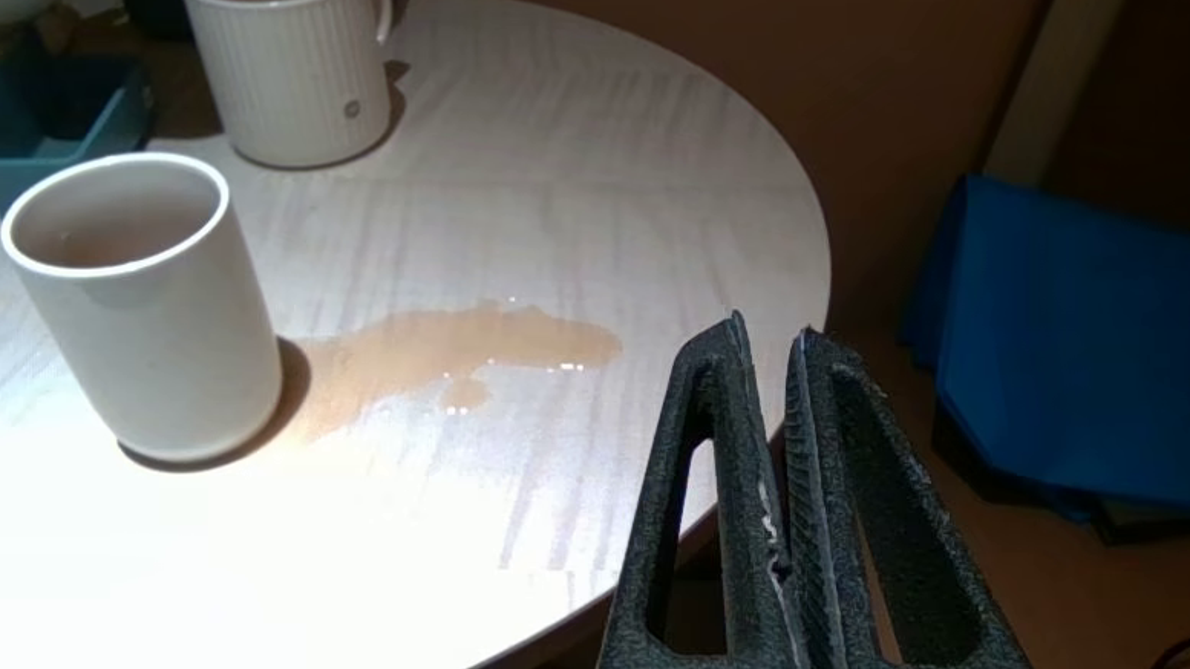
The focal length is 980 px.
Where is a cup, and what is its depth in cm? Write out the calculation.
Location: (123, 234)
Edges: (96, 159), (194, 460)
Apparent span = √((194 - 96)² + (460 - 159)²) = 317 px
Physical span ≈ 11.7 cm
Depth = focal length × physical span / apparent span = 980 × 11.7 / 317 = 36.2 cm
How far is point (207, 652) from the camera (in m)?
0.325
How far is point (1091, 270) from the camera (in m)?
0.769
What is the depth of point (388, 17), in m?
0.548
